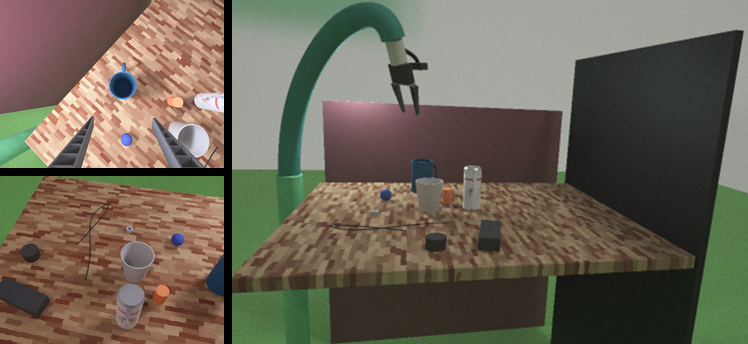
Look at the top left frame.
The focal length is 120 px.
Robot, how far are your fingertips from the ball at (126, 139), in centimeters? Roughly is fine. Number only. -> 26
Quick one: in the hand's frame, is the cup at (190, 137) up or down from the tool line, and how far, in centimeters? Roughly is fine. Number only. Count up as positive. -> -18
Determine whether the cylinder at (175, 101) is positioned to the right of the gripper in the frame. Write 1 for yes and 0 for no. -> 1
